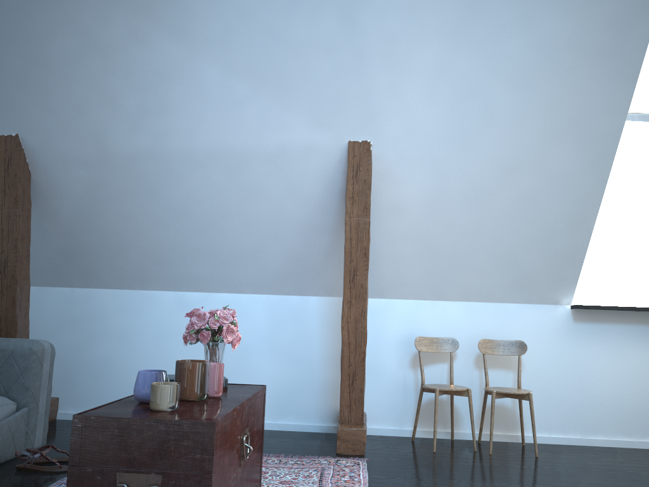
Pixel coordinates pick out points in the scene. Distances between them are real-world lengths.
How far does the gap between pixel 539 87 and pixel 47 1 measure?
109 inches

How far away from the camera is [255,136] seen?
3.44 m

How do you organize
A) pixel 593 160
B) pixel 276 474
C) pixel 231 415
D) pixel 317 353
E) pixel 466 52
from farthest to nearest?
1. pixel 317 353
2. pixel 593 160
3. pixel 466 52
4. pixel 276 474
5. pixel 231 415

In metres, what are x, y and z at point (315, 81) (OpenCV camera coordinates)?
(-0.05, -0.93, 3.23)

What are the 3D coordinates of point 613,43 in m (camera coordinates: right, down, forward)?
(1.55, -1.07, 3.01)

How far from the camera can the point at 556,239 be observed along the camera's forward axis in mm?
3691

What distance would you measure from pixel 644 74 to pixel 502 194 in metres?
1.51

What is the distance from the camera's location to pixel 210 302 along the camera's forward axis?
4124 millimetres

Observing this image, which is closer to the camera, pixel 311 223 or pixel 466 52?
pixel 466 52

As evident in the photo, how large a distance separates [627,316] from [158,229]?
332cm

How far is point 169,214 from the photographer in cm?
379

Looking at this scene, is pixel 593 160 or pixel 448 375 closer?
pixel 593 160

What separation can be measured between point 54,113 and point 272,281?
1774 mm

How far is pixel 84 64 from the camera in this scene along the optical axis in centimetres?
326

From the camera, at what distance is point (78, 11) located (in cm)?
311

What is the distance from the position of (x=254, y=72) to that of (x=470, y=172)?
1.43m

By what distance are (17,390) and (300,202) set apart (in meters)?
1.95

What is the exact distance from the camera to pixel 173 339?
4102mm

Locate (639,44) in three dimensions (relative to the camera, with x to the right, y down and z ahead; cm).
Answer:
(168, -106, 300)

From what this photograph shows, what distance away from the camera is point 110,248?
13.0 feet

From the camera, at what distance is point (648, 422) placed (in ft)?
12.6

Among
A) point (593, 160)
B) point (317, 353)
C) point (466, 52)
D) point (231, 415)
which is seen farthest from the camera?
point (317, 353)

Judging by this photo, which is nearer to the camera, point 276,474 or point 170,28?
point 276,474
